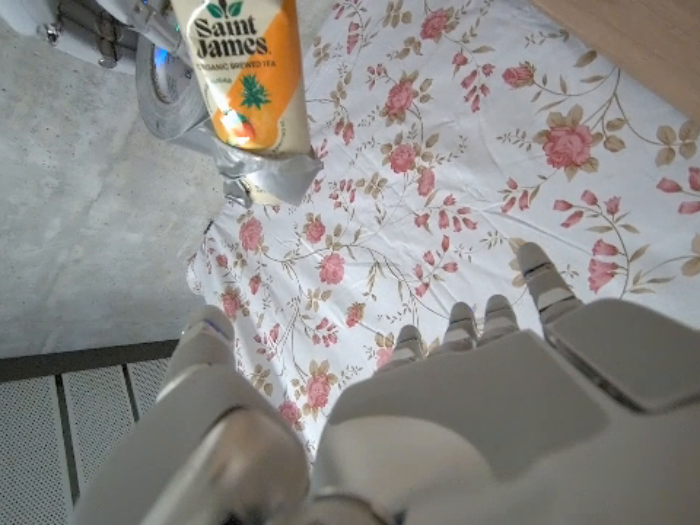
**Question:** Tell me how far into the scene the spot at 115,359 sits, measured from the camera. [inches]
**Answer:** 51.1 inches

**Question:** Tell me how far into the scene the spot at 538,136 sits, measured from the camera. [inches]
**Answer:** 17.5 inches

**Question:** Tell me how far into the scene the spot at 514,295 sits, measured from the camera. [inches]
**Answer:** 17.3 inches

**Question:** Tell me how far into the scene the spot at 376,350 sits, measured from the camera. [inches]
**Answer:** 21.7 inches

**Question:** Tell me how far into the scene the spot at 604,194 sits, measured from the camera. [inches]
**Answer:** 15.5 inches

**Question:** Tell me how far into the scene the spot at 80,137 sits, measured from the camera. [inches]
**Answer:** 28.6 inches

